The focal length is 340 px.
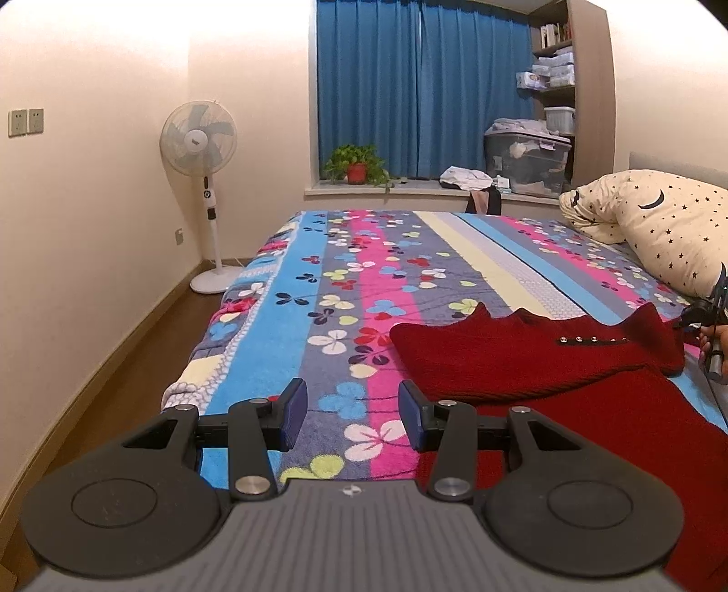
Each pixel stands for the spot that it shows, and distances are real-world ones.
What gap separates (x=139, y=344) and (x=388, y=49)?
270.7 cm

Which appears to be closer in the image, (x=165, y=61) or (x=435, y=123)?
(x=165, y=61)

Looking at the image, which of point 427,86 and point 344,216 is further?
point 427,86

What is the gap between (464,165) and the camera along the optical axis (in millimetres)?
2536

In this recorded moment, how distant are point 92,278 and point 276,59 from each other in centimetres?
162.5

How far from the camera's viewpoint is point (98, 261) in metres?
1.121

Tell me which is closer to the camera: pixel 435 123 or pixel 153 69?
pixel 153 69

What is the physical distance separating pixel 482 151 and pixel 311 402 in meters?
2.721

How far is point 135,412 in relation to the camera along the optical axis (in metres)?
1.030

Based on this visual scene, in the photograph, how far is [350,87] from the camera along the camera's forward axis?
7.509 ft

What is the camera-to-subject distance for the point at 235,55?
160.8 centimetres

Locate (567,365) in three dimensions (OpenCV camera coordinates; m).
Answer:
(0.346, 0.099, 0.467)

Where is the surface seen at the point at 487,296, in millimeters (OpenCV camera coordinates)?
(309, -19, 746)

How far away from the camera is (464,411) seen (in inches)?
3.74

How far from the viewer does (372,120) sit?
2408mm

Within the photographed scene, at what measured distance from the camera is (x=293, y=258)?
0.952 m

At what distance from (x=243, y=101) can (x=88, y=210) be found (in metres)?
1.192

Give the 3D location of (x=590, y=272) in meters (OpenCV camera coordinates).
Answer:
(0.795, -0.110, 0.936)

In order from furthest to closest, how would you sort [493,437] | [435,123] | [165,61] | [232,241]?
1. [435,123]
2. [232,241]
3. [165,61]
4. [493,437]

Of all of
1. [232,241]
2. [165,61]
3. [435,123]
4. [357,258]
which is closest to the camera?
[357,258]

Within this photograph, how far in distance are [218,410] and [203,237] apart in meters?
1.909

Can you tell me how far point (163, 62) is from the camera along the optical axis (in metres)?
1.319

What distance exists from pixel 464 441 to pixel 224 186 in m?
2.181
